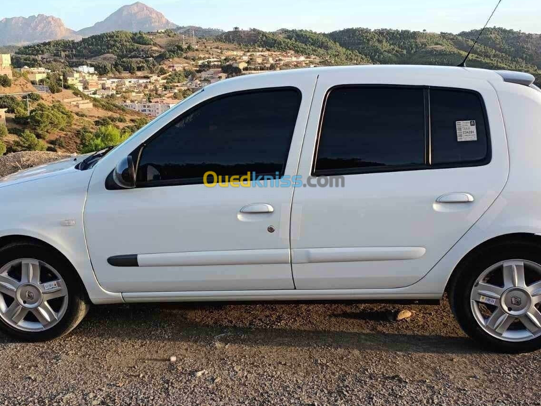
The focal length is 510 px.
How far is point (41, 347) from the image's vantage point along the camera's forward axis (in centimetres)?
352

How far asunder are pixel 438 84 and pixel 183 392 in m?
2.41

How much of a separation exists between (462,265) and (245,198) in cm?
142

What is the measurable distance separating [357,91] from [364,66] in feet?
1.04

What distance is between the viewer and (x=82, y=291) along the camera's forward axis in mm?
3506

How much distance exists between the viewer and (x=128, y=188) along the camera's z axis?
326 centimetres

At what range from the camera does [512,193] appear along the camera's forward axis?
120 inches

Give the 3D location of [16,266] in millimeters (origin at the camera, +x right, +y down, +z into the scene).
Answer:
(-1737, 430, 3523)

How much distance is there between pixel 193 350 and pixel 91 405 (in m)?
0.76

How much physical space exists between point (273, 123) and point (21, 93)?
7758 centimetres

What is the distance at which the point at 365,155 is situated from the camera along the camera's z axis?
3161 millimetres

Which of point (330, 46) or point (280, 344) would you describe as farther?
point (330, 46)

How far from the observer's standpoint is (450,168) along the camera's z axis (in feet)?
10.2

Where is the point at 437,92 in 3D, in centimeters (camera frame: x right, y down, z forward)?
(106, -70, 318)

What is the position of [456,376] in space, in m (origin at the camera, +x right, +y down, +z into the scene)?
(1.08, 1.01, 3.00)

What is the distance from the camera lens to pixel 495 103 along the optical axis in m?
3.14

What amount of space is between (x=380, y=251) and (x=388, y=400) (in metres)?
0.86

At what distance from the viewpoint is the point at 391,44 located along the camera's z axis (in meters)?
59.3

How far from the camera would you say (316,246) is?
126 inches

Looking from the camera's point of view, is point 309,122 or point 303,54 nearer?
point 309,122
